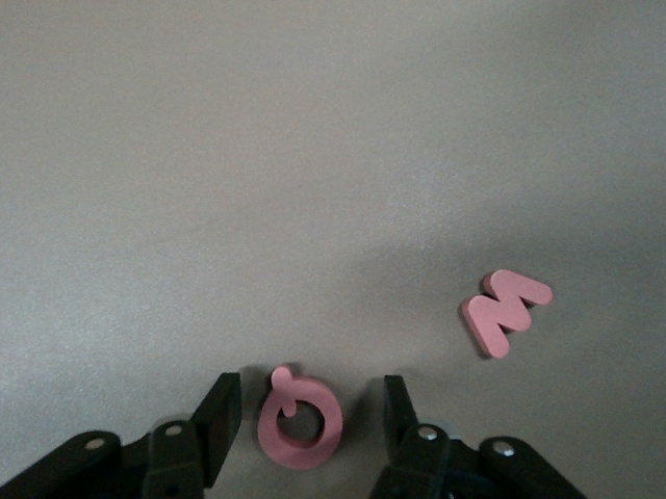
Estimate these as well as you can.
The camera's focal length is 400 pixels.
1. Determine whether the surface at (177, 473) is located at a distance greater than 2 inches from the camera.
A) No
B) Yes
B)
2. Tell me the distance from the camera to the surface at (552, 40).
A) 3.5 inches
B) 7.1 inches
B)
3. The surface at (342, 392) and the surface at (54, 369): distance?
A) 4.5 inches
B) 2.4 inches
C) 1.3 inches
A)
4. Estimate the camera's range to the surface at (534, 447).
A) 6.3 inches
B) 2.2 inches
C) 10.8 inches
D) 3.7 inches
A)
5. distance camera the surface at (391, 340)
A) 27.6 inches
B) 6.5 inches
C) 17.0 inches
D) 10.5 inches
B)
